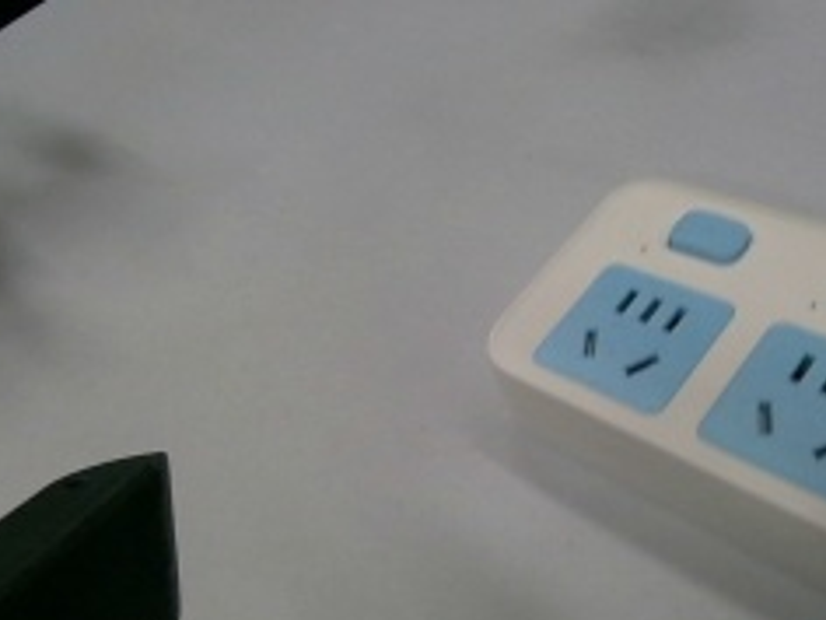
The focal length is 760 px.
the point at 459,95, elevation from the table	0.0 inches
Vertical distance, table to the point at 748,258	1.1 inches
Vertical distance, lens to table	6.5 inches
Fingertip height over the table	2.8 inches
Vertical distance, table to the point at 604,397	1.1 inches
